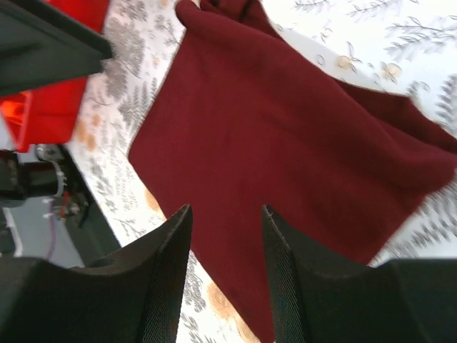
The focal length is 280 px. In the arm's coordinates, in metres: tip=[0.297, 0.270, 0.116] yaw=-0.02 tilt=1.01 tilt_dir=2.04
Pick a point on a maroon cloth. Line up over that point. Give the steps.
Maroon cloth: pixel (248, 128)
Going straight down, the gripper lands at: (290, 197)
Gap right in the picture ≈ -0.038 m
Gap up in the picture ≈ 0.054 m
Picture right, in the arm's axes = (cos(yaw), sin(yaw)) = (cos(-0.02), sin(-0.02)) = (1.000, -0.020)
Picture up, in the arm's axes = (-sin(yaw), cos(yaw)) = (0.020, 1.000)
Move = gap right · picture right + gap up · picture up = -0.038 · (1.000, -0.020) + 0.054 · (0.020, 1.000) = (-0.037, 0.055) m
Goal = tip + move = (0.297, 0.270) + (-0.037, 0.055) = (0.260, 0.325) m
Distance to move = √((-0.037)² + 0.055²) = 0.066 m
Lined up already (within 0.02 m)? 0.066 ≥ 0.02, so no
